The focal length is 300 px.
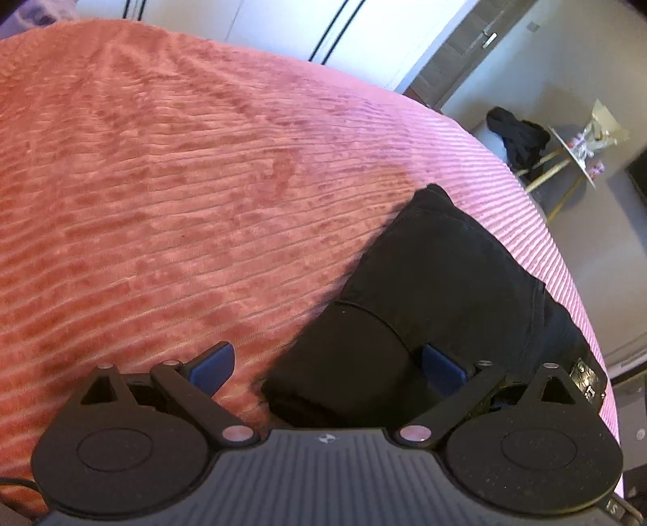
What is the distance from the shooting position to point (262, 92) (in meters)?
0.323

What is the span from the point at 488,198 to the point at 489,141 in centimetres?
168.2

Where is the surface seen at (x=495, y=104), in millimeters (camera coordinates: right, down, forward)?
(1350, -1381, 1885)

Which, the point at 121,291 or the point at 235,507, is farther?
the point at 121,291

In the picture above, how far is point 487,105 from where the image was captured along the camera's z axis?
76.57 inches

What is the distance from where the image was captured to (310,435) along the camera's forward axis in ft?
0.201

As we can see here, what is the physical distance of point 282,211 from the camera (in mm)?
242

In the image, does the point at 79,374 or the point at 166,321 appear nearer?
the point at 79,374

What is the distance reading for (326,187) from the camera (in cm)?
28.1

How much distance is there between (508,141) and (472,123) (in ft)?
1.957

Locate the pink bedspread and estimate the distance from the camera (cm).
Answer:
(182, 182), 21.3 cm

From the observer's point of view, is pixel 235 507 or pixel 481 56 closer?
pixel 235 507

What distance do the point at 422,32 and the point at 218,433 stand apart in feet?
5.402

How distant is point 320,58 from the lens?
1123 millimetres

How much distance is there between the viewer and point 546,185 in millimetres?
1635

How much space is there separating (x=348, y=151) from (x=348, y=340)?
24.1cm

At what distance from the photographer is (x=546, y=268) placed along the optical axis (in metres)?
0.443

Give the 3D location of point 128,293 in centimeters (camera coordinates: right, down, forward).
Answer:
(-12.2, 1.1, 15.6)
